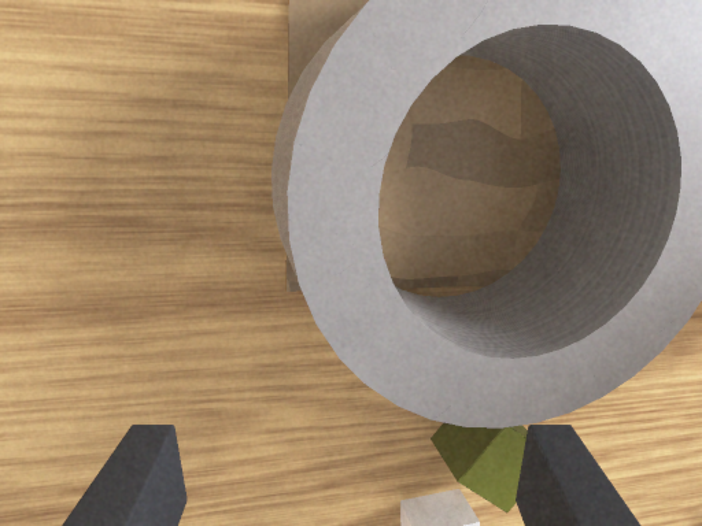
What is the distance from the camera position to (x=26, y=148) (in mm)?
134

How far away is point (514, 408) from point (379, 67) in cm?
8.9

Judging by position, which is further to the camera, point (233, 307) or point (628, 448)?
point (628, 448)

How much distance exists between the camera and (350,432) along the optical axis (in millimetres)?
178

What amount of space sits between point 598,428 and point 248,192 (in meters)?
0.164

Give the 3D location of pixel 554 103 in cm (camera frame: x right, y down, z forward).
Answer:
(6.2, -4.9, 15.5)

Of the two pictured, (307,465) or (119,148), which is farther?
(307,465)

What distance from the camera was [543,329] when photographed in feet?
0.452

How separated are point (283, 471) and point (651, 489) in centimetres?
16.0

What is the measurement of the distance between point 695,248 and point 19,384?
19.0 centimetres

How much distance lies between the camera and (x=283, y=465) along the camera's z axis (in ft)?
0.575

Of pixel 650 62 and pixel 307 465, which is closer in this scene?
pixel 650 62

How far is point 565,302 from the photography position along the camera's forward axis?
0.144 meters

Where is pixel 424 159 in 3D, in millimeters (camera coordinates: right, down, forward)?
(23, -32, 157)

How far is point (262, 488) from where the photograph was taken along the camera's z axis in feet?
0.577

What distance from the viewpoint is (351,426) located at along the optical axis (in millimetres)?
177

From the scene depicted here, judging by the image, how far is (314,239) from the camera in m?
0.106
